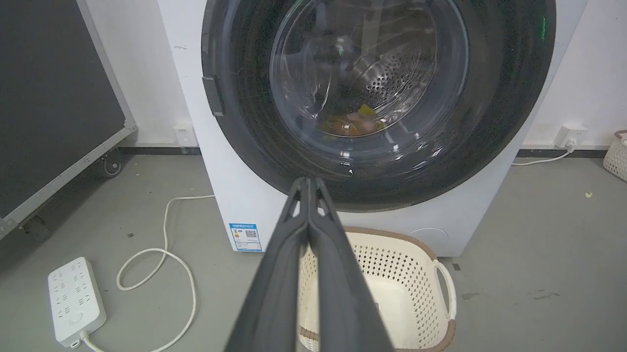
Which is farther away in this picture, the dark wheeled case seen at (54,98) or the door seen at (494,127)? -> the dark wheeled case
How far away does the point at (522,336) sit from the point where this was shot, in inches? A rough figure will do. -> about 19 inches
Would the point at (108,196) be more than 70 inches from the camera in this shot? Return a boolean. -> false
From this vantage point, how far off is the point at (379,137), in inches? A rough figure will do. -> about 18 inches
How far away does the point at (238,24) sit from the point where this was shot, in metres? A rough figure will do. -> about 0.33 metres
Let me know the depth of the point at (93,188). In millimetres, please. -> about 976 millimetres
